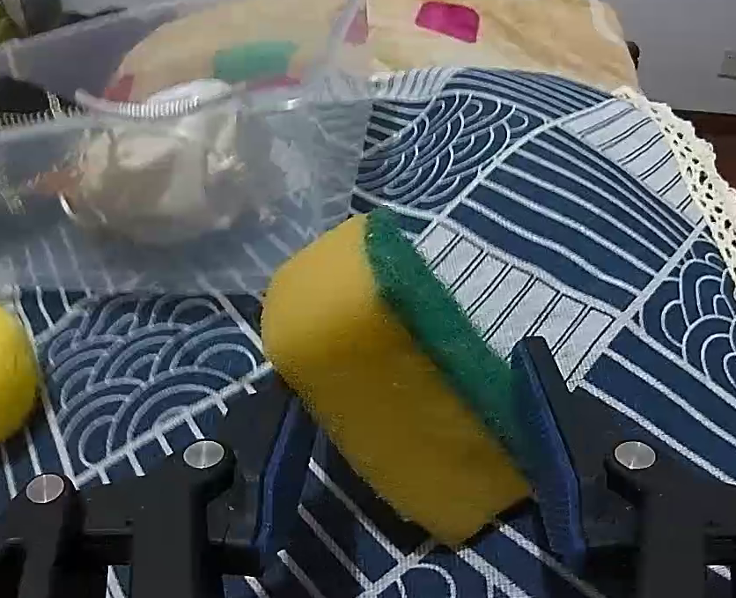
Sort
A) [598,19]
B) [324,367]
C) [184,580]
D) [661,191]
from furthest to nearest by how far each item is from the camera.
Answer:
[598,19]
[661,191]
[324,367]
[184,580]

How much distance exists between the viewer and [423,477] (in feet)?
0.347

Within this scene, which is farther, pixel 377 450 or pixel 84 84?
pixel 84 84

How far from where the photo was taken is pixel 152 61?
0.288 metres

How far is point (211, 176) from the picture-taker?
15.2 centimetres

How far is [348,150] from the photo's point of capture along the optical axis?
183 mm

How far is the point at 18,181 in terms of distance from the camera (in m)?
0.159

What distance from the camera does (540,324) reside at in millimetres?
149

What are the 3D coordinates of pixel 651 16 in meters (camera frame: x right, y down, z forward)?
(0.827, -0.810, 1.279)

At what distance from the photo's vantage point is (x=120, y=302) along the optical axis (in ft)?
0.624

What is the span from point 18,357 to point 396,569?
0.129 meters

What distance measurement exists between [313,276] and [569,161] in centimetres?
13.4

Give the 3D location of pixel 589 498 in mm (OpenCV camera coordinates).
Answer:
(32, 30, 72)

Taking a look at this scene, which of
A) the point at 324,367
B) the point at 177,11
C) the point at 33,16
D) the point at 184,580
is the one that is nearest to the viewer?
the point at 184,580

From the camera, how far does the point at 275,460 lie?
84 millimetres

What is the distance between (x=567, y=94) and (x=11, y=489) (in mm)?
279

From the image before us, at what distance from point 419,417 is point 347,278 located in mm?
29

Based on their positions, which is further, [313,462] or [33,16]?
[33,16]

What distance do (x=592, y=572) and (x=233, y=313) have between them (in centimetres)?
14.1

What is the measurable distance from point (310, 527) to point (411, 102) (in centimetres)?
21.8

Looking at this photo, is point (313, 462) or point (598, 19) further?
point (598, 19)

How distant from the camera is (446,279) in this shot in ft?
0.563

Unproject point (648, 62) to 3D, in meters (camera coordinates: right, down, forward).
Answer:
(0.856, -0.703, 1.390)
